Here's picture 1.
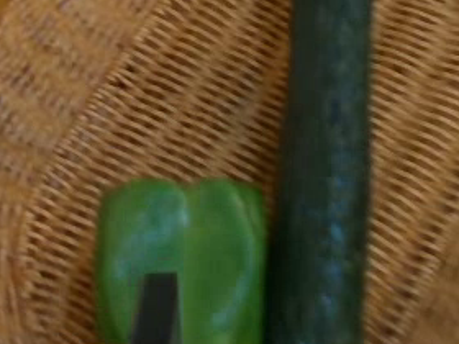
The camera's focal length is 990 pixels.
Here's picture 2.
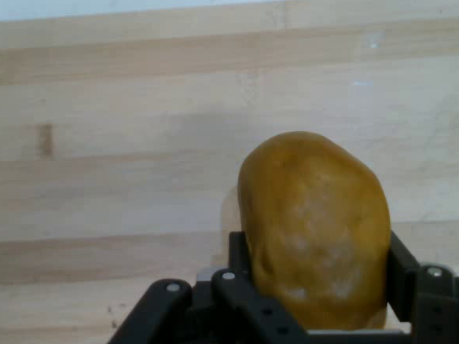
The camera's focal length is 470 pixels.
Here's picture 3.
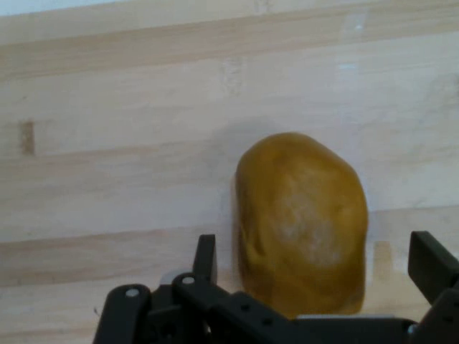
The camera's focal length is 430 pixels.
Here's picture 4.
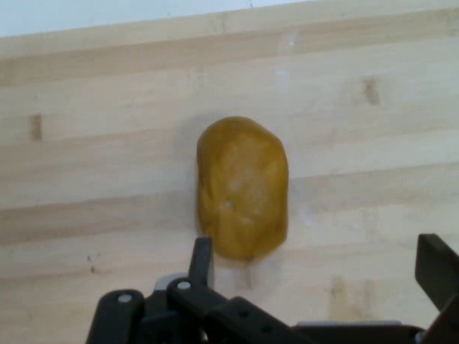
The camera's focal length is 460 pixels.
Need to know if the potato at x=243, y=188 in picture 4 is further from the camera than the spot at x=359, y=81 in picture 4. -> nope
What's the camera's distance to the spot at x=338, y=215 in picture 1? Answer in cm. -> Maybe 38.4 cm.
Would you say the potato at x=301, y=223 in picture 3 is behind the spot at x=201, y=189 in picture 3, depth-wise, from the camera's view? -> nope
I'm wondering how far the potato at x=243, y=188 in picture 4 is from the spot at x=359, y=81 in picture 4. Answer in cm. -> Around 13.7 cm, point to point.
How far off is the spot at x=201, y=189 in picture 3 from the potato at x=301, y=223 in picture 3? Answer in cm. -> Around 7.7 cm, point to point.
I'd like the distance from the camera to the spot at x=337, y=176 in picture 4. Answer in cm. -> Looks like 32.1 cm.
